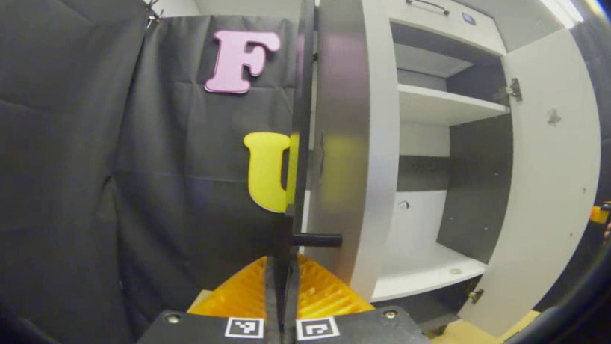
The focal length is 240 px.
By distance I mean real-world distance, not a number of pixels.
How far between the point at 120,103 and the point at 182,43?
0.18 meters

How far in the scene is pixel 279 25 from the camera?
1.248 feet

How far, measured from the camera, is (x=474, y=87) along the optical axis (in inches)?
9.53

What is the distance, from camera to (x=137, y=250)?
0.38 m

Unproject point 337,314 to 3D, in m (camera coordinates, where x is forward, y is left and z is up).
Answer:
(0.075, -0.014, -0.062)

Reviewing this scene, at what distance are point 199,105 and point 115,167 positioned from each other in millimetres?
214

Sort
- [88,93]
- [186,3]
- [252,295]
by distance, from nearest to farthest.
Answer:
[252,295], [88,93], [186,3]

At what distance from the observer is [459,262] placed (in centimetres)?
23.9

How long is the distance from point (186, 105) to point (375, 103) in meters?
0.37

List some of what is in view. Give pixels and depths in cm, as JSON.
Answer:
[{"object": "cabinet", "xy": [438, 164], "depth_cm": 32.2}]

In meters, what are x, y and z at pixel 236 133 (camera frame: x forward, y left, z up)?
(0.378, 0.114, 0.071)

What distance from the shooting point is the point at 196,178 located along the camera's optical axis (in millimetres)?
372

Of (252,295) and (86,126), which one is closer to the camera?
(252,295)

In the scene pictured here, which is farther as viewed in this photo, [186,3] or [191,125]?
[186,3]

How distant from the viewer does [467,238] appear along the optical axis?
0.27 meters

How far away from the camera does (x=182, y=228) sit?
1.246ft

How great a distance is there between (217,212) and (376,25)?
0.39 m

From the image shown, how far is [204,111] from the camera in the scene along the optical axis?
364mm
